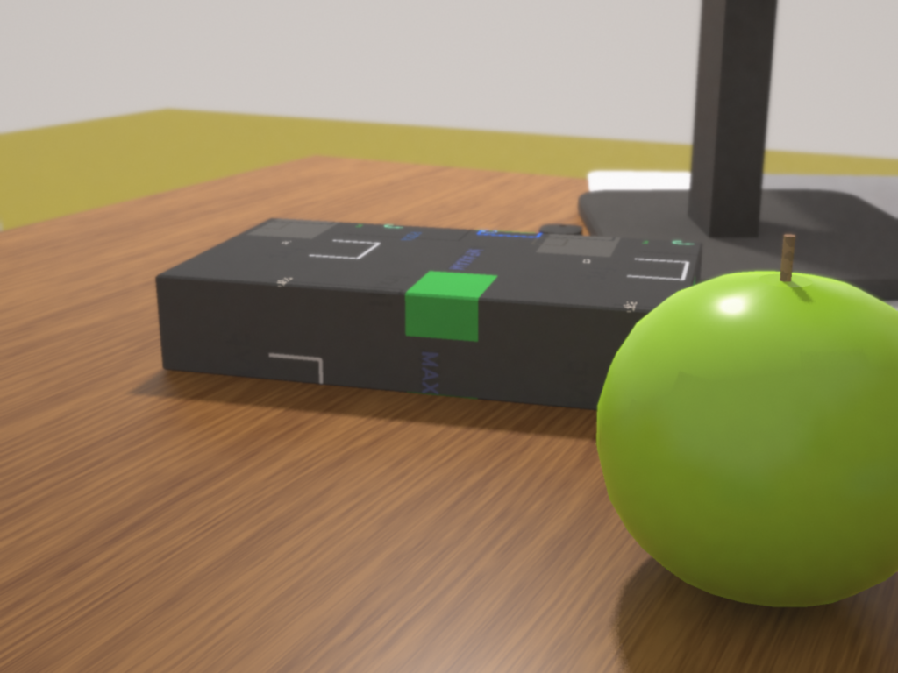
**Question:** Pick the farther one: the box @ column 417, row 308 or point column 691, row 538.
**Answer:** the box @ column 417, row 308

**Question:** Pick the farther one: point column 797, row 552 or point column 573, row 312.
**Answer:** point column 573, row 312

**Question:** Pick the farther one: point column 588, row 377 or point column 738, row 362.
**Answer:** point column 588, row 377

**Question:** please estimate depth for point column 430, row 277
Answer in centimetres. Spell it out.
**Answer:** forty centimetres

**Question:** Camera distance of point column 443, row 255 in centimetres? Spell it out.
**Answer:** forty-three centimetres

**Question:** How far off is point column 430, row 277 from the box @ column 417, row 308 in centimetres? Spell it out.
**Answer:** two centimetres

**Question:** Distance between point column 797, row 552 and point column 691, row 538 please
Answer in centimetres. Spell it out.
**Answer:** two centimetres

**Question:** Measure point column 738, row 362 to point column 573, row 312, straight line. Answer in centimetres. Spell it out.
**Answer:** fourteen centimetres

